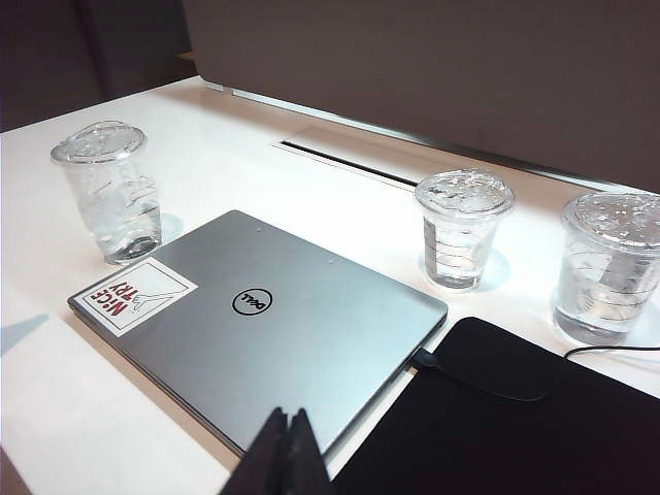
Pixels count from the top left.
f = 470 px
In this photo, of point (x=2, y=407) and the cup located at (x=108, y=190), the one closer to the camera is point (x=2, y=407).
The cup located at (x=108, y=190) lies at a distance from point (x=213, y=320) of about 190 mm.
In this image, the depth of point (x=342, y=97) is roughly 891 mm.
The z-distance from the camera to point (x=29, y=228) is 645 mm.
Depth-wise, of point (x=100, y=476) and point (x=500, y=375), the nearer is point (x=100, y=476).
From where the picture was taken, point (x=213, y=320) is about 453 mm away.
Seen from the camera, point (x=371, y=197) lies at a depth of 683 mm.
